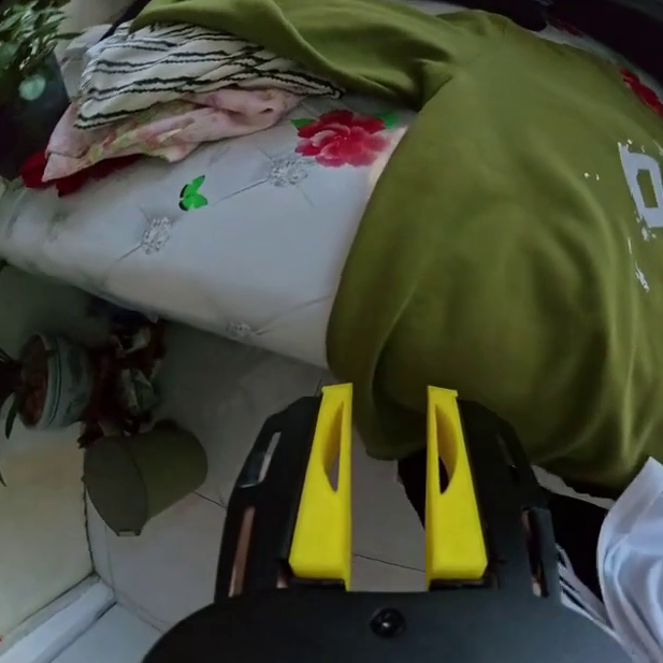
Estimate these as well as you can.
Q: Based on this photo, what's the distance between the surface at x=305, y=417 and the surface at x=469, y=595?
A. 73 mm
B. 118 mm
A: A
Q: What's the difference between how far the surface at x=183, y=609 is and how far the surface at x=632, y=421 is from the camera?
A. 638 mm
B. 345 mm
A: A
Q: Can you tell if the surface at x=623, y=319 is more than 280 mm away from the camera?
A. Yes
B. No
A: B
Q: Quick one: depth of the surface at x=534, y=137?
A. 202 mm
B. 320 mm
A: A
Q: How far is it from the surface at x=534, y=137 over to the surface at x=632, y=421?
A. 562 mm
B. 256 mm
A: B
Q: Checking: how far is the surface at x=469, y=595 from my camera right now?
A. 38 mm
B. 55 mm
A: A
